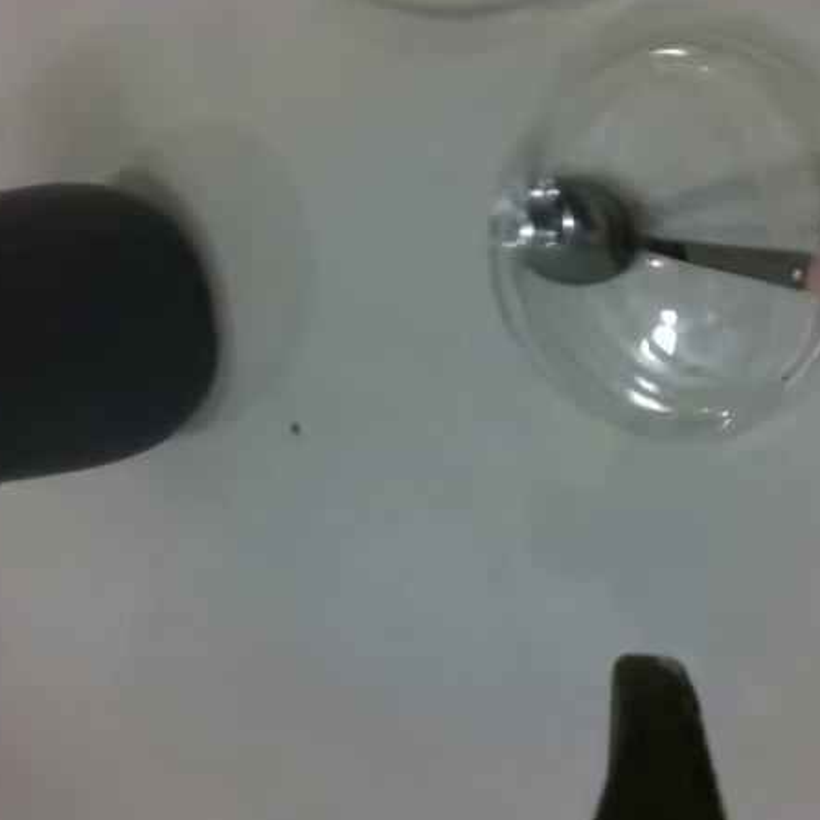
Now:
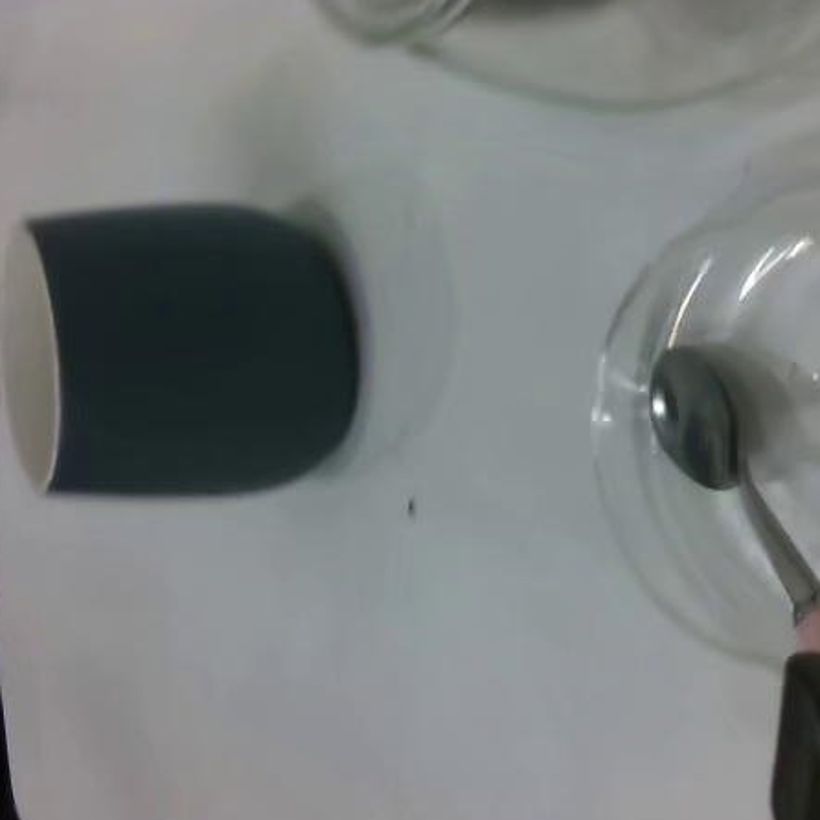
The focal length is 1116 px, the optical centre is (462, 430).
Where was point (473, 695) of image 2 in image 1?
[389, 570]
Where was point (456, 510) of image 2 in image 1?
[341, 416]
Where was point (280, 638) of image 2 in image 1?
[173, 599]
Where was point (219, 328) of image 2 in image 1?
[87, 300]
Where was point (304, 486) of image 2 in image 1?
[172, 447]
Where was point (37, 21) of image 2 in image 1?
out of view
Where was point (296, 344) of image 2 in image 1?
[157, 305]
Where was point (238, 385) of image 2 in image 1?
[115, 349]
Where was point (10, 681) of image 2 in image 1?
out of view
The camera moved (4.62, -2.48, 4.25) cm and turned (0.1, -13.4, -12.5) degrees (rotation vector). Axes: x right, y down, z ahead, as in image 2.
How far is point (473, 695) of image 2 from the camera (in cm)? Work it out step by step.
In image 1: (389, 570)
Lens distortion: small
Corrected for the turn = (389, 570) rotated by (-0.1, 13.4, 12.5) degrees = (620, 583)
Parallax in x = 620 - 473 = 147 px
Pixels from centre = 620 - 462 = 158 px
Depth = (focal length * move right - pixels from centre * move ahead) / parallax = (1116 * 4.62 - 158 * 4.25) / 147 = (5155.92 - 671.5) / 147 = 4484.42 / 147 = 30.5 cm
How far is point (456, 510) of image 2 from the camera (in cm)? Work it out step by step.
In image 1: (341, 416)
Lens distortion: small
Corrected for the turn = (341, 416) rotated by (-0.1, 13.4, 12.5) degrees = (607, 421)
Parallax in x = 607 - 456 = 151 px
Pixels from centre = 607 - 462 = 145 px
Depth = (focal length * move right - pixels from centre * move ahead) / parallax = (1116 * 4.62 - 145 * 4.25) / 151 = (5155.92 - 616.25) / 151 = 4539.67 / 151 = 30.1 cm
